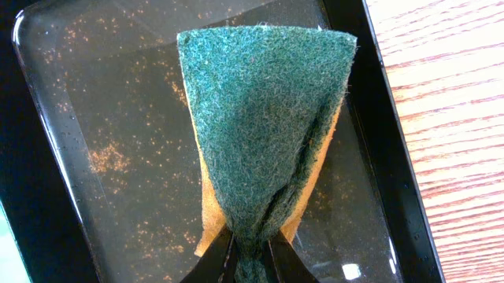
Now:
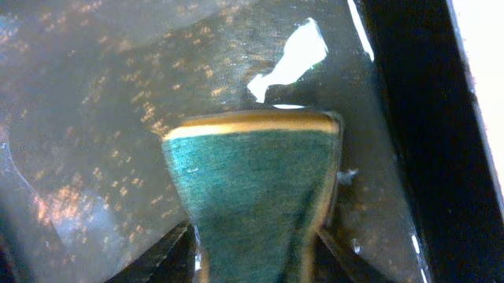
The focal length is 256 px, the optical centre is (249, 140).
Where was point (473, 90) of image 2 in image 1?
[381, 60]
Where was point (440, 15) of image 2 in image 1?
[362, 17]
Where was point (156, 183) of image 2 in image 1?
[181, 141]
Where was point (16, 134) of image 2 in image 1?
[78, 107]
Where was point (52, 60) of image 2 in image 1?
[105, 52]
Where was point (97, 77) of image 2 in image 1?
[138, 64]
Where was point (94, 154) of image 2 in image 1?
[135, 121]
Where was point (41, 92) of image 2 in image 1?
[96, 76]
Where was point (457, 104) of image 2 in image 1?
[376, 71]
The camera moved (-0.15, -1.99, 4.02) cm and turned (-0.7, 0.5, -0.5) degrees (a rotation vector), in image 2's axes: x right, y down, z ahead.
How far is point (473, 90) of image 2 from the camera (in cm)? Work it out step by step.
In image 1: (381, 60)
Lens distortion: small
Without the rotation = (381, 60) rotated by (0.7, -0.5, 0.5) degrees = (379, 58)
Parallax in x = 379 - 473 = -94 px
Pixels from centre = 379 - 249 = 130 px
Depth = (focal length · move right - pixels from centre · move ahead) / parallax = (256 · (-0.15) - 130 · 4.02) / (-94) = (-38.4 - 522.6) / (-94) = -561 / (-94) = 6.0 cm
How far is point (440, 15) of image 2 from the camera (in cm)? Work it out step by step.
In image 1: (362, 17)
Lens distortion: small
Without the rotation = (362, 17) rotated by (0.7, -0.5, 0.5) degrees = (361, 15)
Parallax in x = 361 - 440 = -79 px
Pixels from centre = 361 - 249 = 112 px
Depth = (focal length · move right - pixels from centre · move ahead) / parallax = (256 · (-0.15) - 112 · 4.02) / (-79) = (-38.4 - 450.24) / (-79) = -488.64 / (-79) = 6.2 cm
